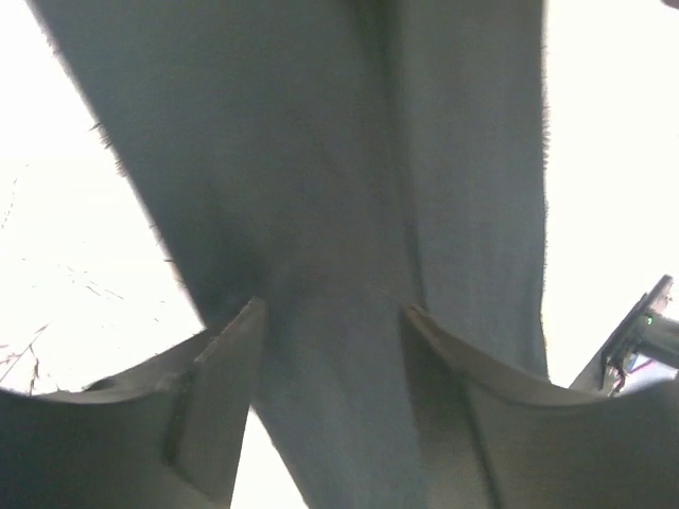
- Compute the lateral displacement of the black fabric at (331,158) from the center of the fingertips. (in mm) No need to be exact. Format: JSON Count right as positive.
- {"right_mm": 1}
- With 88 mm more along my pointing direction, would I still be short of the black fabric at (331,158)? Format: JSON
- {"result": false}
